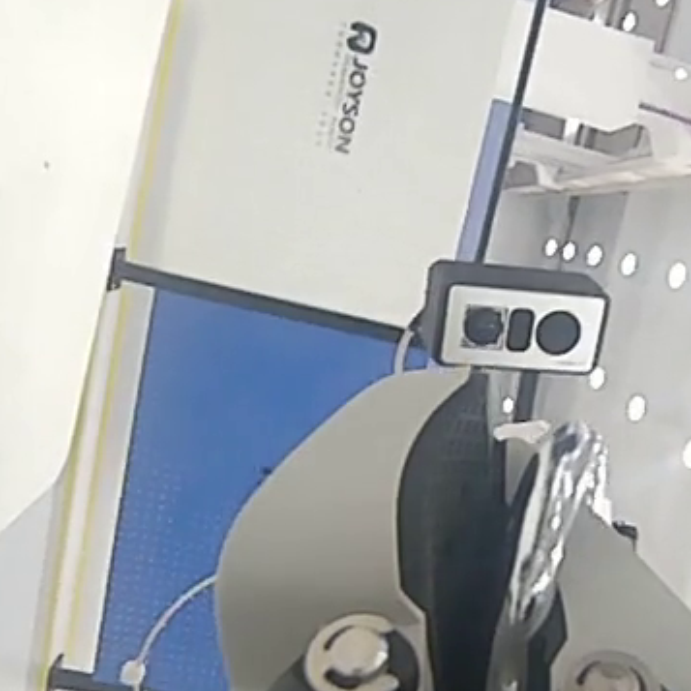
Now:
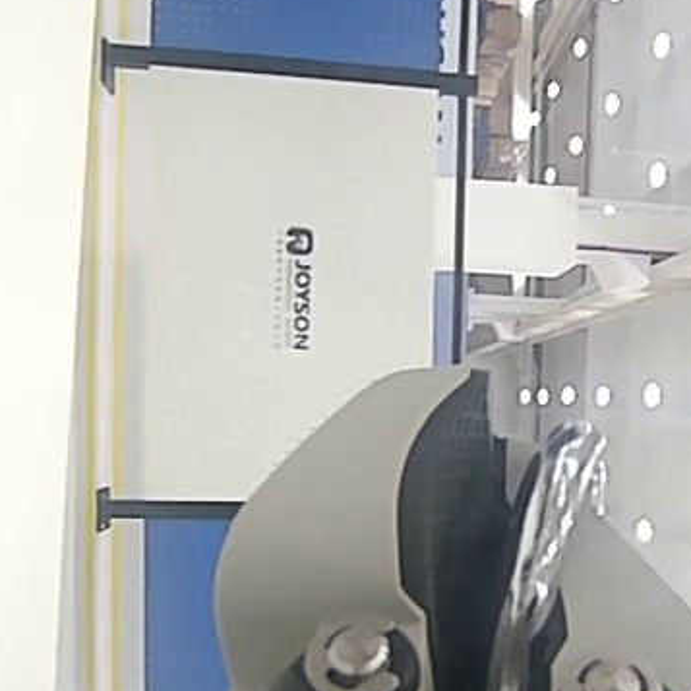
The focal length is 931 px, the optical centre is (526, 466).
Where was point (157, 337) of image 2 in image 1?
[199, 106]
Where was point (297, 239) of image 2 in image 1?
[359, 35]
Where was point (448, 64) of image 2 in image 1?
out of view
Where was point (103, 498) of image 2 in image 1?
[118, 259]
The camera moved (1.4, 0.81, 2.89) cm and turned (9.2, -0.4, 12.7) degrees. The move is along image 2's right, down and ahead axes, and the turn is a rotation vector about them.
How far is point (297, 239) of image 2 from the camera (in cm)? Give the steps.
In image 1: (359, 35)
Lens distortion: small
With the camera's turn undone = (359, 35) rotated by (-9.2, 0.4, -12.7) degrees = (305, 247)
Parallax in x = 305 - 297 = 8 px, too small to triangulate
Depth by eye ≈ 295.1 cm
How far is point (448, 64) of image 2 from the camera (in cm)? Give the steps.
In image 1: out of view, so can't triangulate
Depth by eye ≈ 299.5 cm
